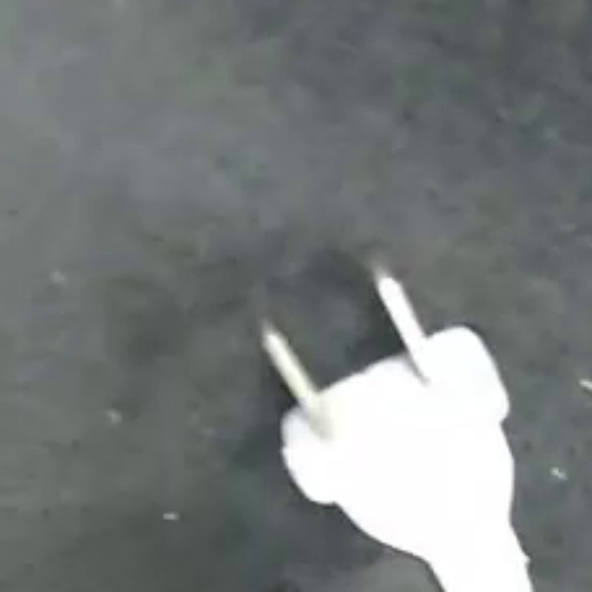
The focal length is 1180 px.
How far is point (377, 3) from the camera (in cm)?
11.2
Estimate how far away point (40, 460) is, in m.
0.130
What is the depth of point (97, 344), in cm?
12.5
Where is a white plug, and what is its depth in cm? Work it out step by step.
Pixel: (401, 447)
Edges: (296, 482), (508, 444)
Size in the image = sqrt((508 - 296)^2 + (482 - 444)^2) = 215 px
Physical size: about 2.5 cm
Depth = focal length * physical size / size in the image = 1180 * 2.5 / 215 = 13.7 cm
